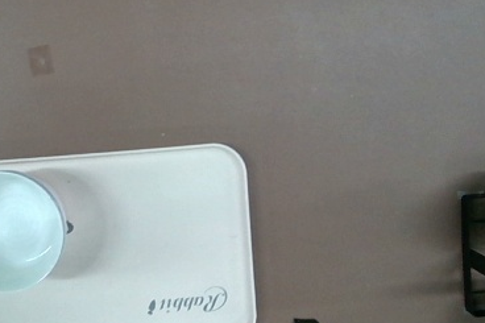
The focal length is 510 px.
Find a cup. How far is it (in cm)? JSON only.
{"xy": [3, 224], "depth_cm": 53.5}
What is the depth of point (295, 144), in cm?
54.1
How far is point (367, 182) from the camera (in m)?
0.543
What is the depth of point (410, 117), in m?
0.537
